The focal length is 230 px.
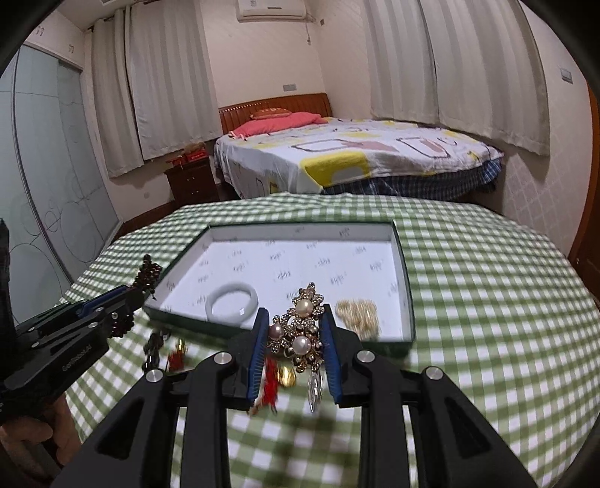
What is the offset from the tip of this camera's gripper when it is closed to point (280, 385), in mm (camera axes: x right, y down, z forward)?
(-12, 81, 59)

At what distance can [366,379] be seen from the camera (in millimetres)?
69

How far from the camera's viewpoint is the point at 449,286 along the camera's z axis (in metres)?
0.24

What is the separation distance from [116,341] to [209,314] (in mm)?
165

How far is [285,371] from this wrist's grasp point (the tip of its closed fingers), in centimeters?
9.4

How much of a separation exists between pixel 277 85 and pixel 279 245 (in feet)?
8.89

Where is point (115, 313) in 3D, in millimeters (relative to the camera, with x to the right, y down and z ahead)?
(-131, 42, 130)

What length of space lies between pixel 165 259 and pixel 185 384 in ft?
1.34

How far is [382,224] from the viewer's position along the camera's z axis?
33.0 cm

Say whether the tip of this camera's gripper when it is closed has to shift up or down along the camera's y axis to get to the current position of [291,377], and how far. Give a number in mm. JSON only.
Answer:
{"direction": "down", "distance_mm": 72}

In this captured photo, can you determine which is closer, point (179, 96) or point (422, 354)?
point (422, 354)

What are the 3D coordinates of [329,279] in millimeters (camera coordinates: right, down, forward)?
(47, 28, 295)

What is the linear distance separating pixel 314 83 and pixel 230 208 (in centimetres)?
275.6

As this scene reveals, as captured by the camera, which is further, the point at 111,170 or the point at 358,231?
the point at 111,170

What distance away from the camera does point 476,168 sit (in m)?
0.85

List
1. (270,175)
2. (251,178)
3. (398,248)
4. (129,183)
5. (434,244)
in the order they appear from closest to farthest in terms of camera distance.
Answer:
(398,248), (434,244), (270,175), (251,178), (129,183)

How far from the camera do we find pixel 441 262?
11.09 inches

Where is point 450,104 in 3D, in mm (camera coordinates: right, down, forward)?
(1122, -1083, 1063)

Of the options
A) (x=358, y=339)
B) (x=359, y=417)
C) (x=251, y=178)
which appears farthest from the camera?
(x=251, y=178)

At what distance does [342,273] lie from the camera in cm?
30.0

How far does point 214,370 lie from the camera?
7.0 cm

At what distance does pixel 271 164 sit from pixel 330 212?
433mm

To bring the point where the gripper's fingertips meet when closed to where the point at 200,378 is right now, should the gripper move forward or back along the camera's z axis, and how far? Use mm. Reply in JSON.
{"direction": "back", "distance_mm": 64}

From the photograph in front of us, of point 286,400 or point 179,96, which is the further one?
point 179,96

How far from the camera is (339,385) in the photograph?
0.07 metres

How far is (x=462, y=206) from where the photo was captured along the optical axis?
0.45m

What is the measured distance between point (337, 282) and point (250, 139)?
64.83 inches
